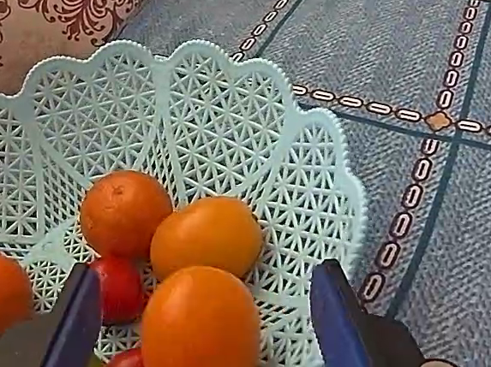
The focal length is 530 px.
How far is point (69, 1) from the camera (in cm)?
39.8
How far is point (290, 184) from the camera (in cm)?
20.5
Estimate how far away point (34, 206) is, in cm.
25.4
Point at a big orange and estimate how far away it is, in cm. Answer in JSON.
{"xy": [199, 337], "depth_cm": 14.2}
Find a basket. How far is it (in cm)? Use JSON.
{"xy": [199, 121], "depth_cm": 24.6}
